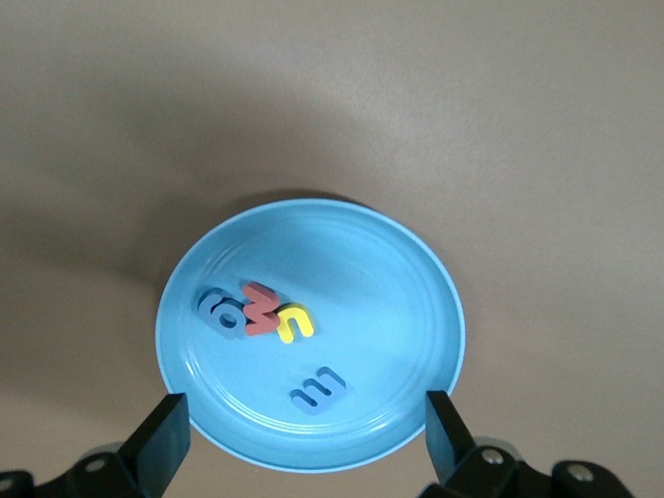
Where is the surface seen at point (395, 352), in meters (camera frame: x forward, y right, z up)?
(0.278, 0.043, -0.070)

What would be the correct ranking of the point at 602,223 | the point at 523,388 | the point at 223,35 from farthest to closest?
the point at 523,388 → the point at 602,223 → the point at 223,35

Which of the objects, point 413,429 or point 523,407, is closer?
point 413,429

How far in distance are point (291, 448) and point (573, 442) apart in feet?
0.724

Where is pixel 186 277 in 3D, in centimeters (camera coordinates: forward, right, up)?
(24.4, -9.0, -1.6)

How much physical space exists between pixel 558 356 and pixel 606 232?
0.308 ft

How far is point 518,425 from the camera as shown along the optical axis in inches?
12.07

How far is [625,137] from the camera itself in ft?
0.804

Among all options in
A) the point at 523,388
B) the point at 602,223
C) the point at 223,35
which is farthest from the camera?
the point at 523,388

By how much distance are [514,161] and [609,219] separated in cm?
7.8

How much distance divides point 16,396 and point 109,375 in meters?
0.071

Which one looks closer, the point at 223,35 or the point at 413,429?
the point at 223,35

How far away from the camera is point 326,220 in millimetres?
245

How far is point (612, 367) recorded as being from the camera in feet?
0.964

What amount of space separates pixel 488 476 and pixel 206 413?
0.744 feet

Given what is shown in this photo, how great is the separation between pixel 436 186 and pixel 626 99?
0.403 feet

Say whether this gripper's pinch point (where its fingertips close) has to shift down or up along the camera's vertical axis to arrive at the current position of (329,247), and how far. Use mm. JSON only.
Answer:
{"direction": "up", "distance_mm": 62}

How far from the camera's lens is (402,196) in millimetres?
252

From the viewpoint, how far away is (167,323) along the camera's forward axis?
0.252 metres

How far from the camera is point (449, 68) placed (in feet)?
0.758

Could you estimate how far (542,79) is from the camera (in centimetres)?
23.4

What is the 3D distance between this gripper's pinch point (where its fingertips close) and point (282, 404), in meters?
0.137

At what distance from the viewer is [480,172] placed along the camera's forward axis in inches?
9.82

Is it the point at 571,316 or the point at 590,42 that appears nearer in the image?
the point at 590,42

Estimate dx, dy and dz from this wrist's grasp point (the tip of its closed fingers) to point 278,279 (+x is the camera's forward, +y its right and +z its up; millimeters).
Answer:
(98, -25, 41)

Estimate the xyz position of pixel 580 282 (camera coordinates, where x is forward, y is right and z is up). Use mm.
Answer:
(273, 169, -22)

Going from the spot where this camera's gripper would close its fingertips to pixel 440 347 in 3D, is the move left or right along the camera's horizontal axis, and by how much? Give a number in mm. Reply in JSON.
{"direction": "right", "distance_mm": 82}
